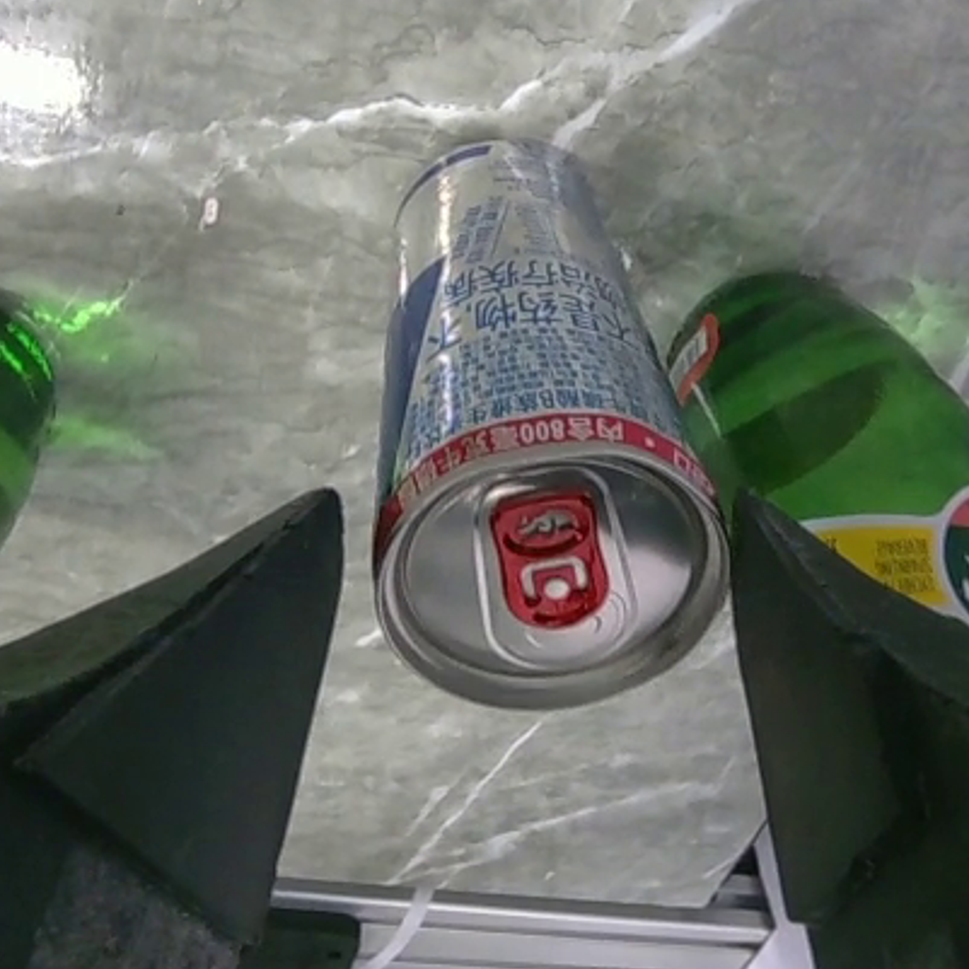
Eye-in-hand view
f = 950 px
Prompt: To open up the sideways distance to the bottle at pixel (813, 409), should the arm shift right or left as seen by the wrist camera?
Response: Left

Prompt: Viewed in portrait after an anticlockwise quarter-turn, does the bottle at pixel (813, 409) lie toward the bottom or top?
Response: Top

